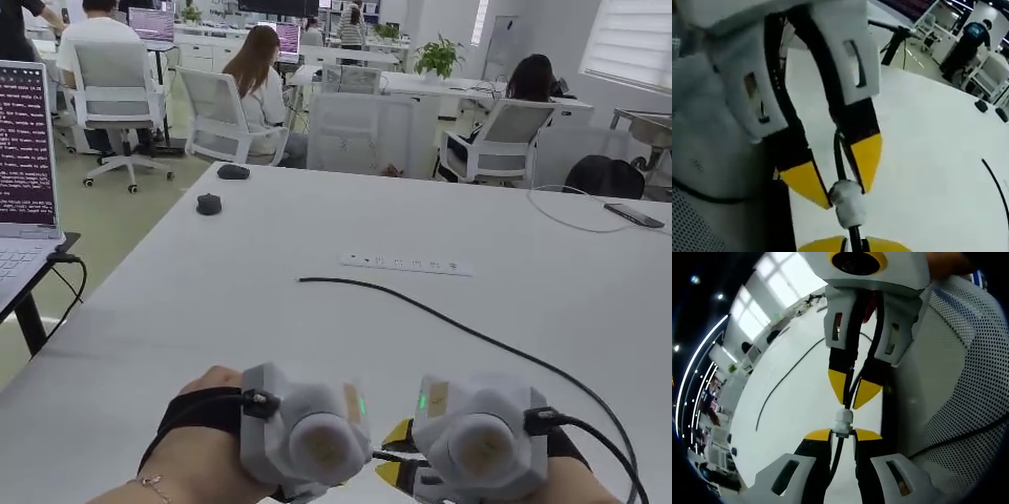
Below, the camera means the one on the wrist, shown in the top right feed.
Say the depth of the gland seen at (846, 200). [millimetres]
116mm

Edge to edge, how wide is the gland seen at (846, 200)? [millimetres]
19mm

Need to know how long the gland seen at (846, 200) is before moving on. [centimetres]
3.0cm

